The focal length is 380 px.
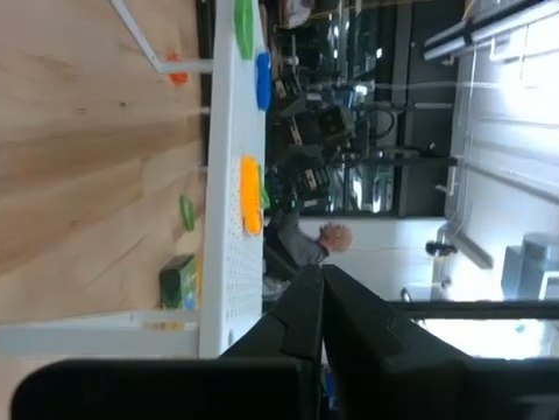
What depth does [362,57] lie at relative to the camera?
12.431ft

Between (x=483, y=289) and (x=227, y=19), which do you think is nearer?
(x=227, y=19)

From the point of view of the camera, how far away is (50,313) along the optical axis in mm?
266

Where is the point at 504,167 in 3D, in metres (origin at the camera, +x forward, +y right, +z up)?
(3.385, 2.063, 0.389)

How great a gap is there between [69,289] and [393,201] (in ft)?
13.870

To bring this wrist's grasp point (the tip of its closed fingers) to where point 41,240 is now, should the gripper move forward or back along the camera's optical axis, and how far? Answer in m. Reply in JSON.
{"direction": "forward", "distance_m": 0.149}

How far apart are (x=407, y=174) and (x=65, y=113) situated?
166.88 inches

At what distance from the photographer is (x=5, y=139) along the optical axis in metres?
0.227

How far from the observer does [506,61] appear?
3371 mm

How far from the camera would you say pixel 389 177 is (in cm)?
423.5

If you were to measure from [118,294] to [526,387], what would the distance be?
0.382 metres

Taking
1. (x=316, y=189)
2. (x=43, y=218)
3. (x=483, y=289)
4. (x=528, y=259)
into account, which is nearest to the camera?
(x=43, y=218)

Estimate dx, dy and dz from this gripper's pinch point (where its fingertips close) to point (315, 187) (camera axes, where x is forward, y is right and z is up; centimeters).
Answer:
(49.9, 4.4, 5.7)

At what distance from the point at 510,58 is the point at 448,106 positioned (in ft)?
2.406

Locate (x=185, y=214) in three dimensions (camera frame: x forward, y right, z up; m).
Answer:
(0.576, -0.142, -0.006)

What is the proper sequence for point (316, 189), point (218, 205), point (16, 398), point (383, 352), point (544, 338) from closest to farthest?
point (16, 398) → point (383, 352) → point (218, 205) → point (316, 189) → point (544, 338)

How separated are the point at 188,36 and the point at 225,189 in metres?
0.472

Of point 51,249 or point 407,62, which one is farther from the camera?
point 407,62

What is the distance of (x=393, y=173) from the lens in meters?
4.220

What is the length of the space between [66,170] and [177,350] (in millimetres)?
166

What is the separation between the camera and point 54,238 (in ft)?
0.893

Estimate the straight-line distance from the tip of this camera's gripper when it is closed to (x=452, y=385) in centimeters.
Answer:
7.1

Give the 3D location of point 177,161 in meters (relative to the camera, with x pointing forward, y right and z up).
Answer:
(0.544, -0.145, 0.069)

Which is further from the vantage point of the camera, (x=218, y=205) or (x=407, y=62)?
(x=407, y=62)

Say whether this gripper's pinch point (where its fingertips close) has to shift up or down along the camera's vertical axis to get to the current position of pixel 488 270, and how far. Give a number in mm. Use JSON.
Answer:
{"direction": "down", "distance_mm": 554}

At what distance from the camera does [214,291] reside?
0.215m

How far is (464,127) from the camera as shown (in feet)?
13.018
